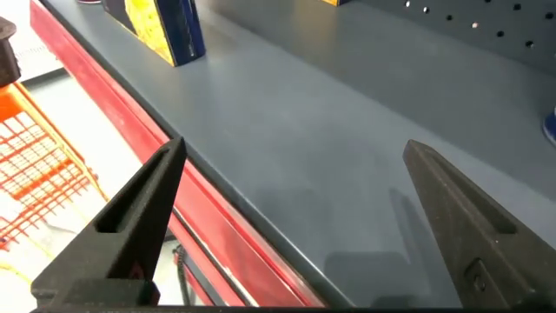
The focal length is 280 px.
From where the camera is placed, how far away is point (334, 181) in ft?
0.598

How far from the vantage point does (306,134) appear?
0.674ft

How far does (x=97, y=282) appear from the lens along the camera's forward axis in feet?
0.201
